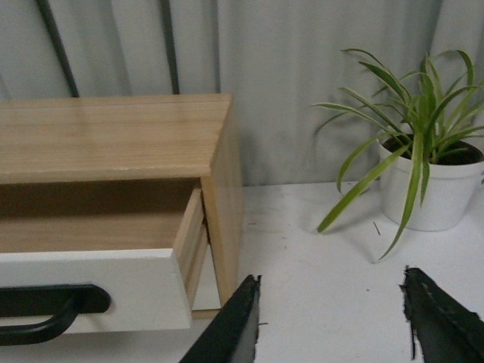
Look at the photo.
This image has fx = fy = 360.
Relative to the jaws, the side-to-side position of the handle is 6.4 inches left.
The drawer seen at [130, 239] is located 12.5 inches from the end effector's fingertips.
From the hand camera's perspective, the handle is offset from the gripper centerline by 4.6 inches down.
